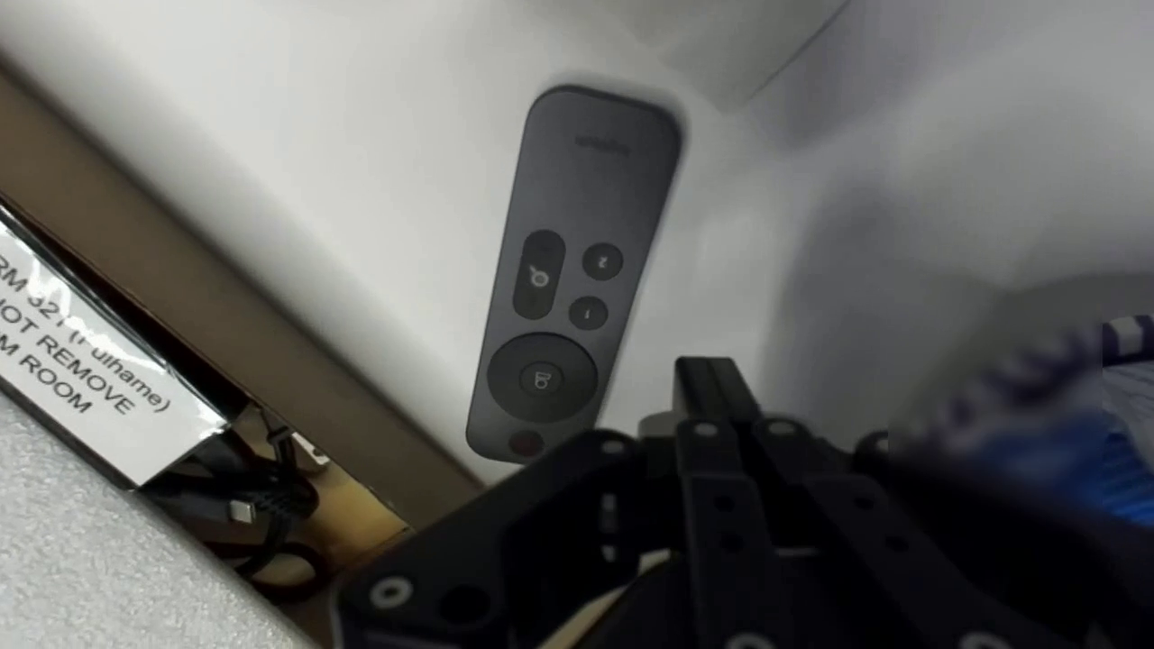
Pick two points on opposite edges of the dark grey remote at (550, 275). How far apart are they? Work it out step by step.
True size ≈ 4.8 cm
Opposite edges: (497, 265), (637, 293)
Size in pixels = √((637 - 497)² + (293 - 265)²) = 143 px
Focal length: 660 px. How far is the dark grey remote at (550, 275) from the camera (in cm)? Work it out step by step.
Distance = focal length · true size / size in pixels = 660 · 4.8 / 143 = 22.2 cm
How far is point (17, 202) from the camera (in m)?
0.167
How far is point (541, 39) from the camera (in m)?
0.188
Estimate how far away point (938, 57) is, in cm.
19.3
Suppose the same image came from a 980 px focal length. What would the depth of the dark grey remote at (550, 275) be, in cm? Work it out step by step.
Distance = focal length · true size / size in pixels = 980 · 4.8 / 143 = 32.9 cm
